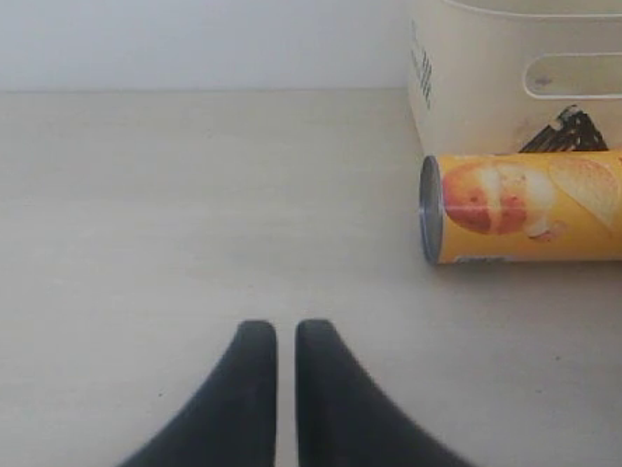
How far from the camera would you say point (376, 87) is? 68.0 centimeters
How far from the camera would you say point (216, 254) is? 45.7 centimeters
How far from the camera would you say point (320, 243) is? 46.7 centimeters
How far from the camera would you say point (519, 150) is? 45.7 centimeters
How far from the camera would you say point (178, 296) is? 42.1 centimeters
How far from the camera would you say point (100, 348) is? 38.5 centimeters
